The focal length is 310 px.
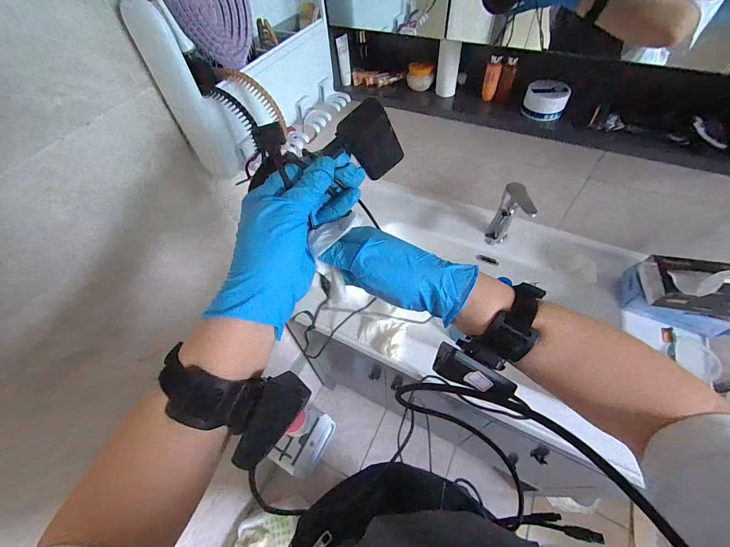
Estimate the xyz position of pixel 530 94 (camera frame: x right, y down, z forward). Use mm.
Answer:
(288, -310, 545)

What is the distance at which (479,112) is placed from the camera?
0.642 m

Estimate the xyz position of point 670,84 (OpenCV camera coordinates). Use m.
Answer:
(0.506, -0.313, 0.519)

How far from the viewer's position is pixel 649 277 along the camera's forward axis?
0.635 metres

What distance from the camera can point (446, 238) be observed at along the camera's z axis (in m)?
0.881

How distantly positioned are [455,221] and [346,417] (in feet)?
3.140

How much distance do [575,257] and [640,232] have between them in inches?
6.07

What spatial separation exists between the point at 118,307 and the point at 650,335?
97.5 centimetres

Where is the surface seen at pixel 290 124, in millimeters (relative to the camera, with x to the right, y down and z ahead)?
(-127, -256, 539)

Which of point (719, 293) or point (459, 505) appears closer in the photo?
point (459, 505)

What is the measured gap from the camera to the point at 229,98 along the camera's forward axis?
0.384 meters

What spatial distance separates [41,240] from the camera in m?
0.361

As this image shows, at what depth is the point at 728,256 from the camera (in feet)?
2.203

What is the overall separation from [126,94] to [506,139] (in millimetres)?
712

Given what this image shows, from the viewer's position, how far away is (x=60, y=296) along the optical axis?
40.1cm

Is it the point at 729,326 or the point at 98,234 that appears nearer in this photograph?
the point at 98,234

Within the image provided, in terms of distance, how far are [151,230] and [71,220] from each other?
98mm

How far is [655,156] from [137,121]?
2.536 ft

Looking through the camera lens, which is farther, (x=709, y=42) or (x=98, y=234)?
(x=709, y=42)

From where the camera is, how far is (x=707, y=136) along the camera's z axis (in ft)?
1.520

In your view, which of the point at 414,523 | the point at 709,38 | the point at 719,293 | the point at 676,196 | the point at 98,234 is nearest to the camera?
the point at 414,523

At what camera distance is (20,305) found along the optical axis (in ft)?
1.210

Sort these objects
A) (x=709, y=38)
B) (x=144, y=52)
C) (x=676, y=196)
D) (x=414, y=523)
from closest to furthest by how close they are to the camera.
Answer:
1. (x=414, y=523)
2. (x=144, y=52)
3. (x=676, y=196)
4. (x=709, y=38)
